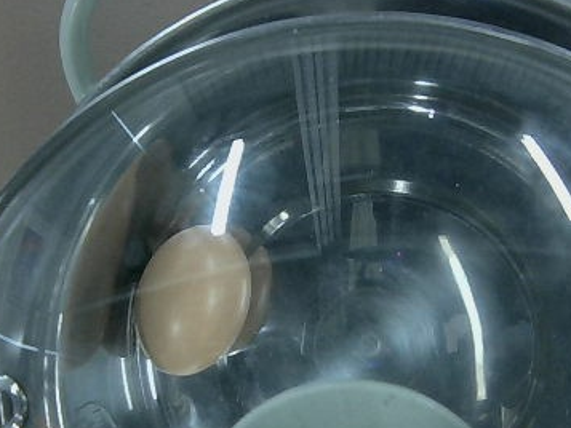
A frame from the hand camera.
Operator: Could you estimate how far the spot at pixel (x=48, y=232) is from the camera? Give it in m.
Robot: Approx. 0.220 m
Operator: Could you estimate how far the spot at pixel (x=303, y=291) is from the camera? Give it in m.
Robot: Approx. 0.285 m
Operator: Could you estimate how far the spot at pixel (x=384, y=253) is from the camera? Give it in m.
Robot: Approx. 0.277 m
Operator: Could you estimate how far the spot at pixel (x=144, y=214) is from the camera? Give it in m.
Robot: Approx. 0.248 m
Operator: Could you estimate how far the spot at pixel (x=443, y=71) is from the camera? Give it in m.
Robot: Approx. 0.215 m
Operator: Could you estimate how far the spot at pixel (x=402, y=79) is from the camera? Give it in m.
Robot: Approx. 0.221 m
